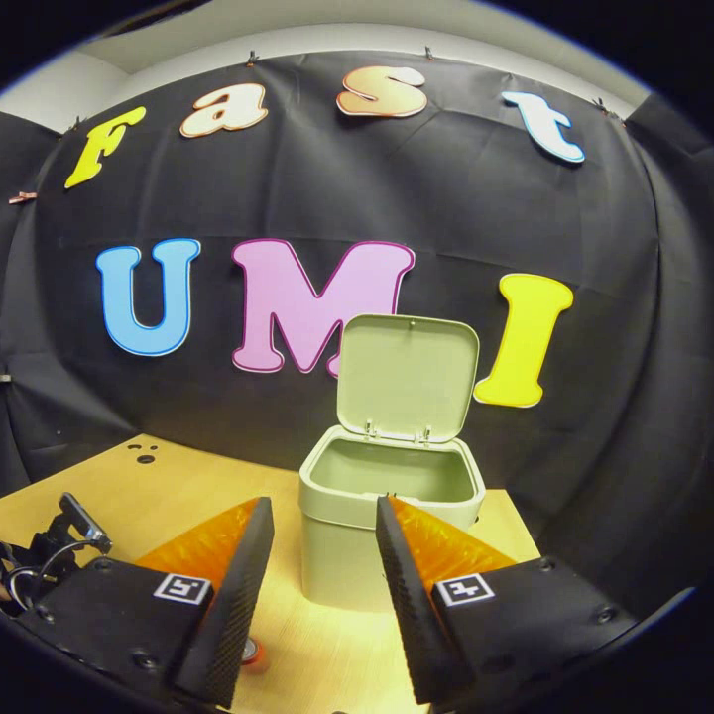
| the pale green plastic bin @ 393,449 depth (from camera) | 46.6 cm |
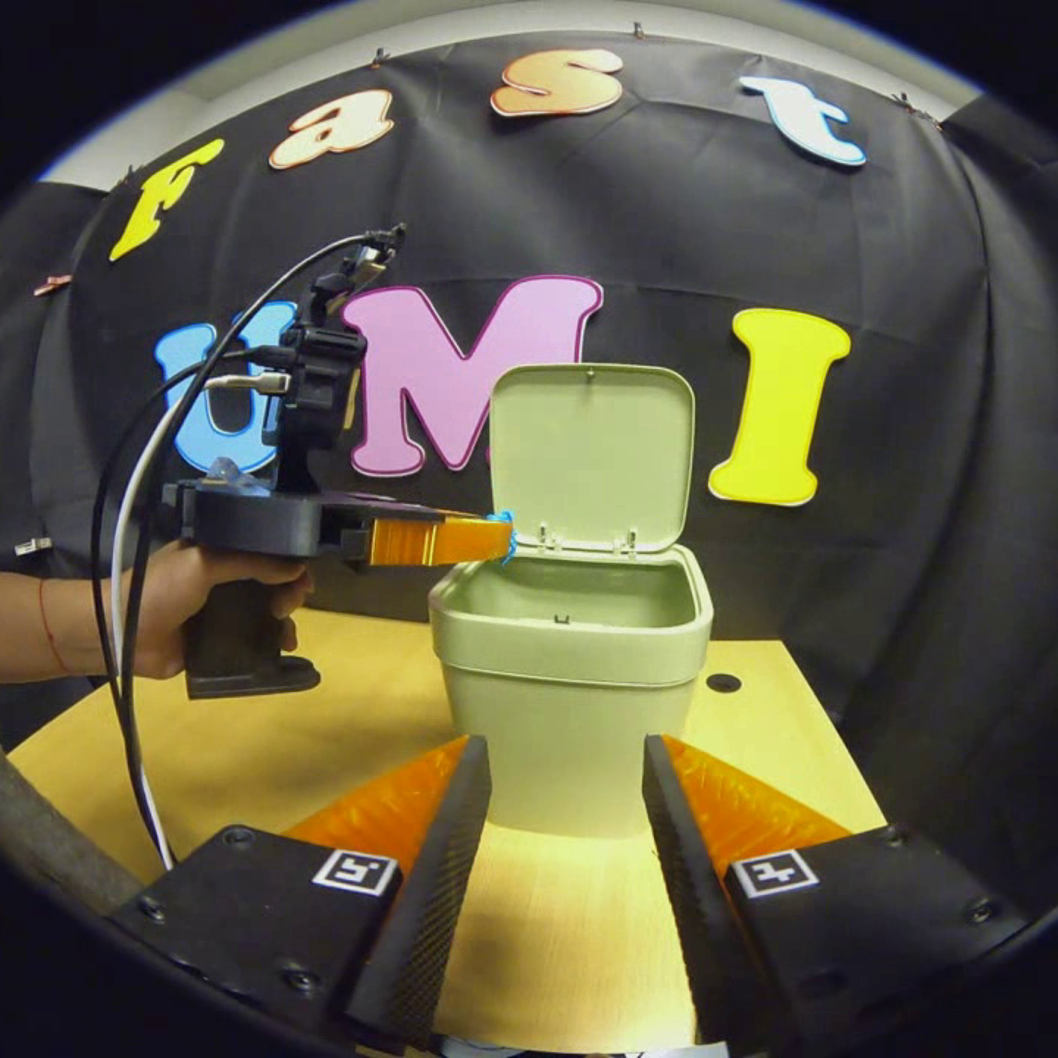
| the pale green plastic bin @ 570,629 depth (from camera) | 28.9 cm |
